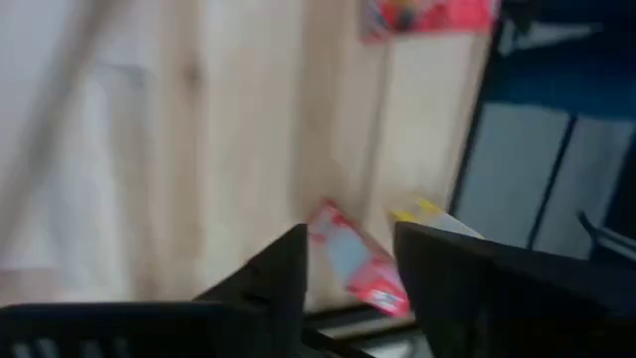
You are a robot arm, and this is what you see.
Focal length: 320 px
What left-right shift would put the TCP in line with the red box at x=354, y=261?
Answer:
1.9 cm right, roughly.
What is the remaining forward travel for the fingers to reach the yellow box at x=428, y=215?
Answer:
27.0 cm in the pointing direction.
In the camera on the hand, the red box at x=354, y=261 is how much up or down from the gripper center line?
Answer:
Shift 11.1 cm down to line up.
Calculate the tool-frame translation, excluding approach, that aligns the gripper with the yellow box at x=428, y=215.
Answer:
Move 12.4 cm right and 12.2 cm down.
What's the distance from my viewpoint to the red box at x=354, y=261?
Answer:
The depth is 29.2 cm.
